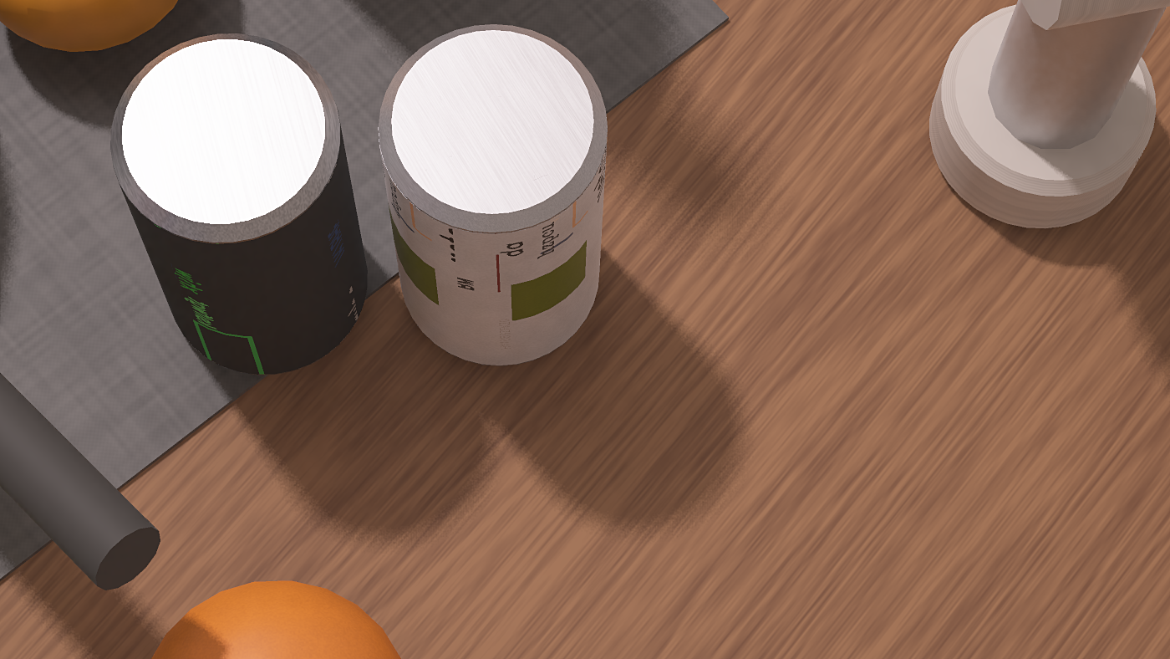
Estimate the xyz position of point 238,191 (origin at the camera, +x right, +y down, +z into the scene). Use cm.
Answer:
(-9.8, -3.9, 68.7)

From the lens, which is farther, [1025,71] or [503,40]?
[1025,71]

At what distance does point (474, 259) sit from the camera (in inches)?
27.89

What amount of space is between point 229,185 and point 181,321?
100 mm

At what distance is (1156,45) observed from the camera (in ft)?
2.777

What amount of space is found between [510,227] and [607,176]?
14.3 cm

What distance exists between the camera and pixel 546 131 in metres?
0.695

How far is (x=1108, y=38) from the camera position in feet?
2.362

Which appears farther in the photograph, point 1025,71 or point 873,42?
point 873,42

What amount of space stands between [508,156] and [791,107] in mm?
173

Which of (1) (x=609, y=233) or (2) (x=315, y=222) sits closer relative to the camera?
(2) (x=315, y=222)

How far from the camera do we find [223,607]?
0.706m

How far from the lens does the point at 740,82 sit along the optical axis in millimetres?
839

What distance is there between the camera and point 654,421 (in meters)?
0.796

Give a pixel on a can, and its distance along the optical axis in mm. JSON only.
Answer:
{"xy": [243, 201], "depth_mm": 686}

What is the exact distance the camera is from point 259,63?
0.701m

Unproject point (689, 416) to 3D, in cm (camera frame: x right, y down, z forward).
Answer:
(3.4, 2.8, 79.7)
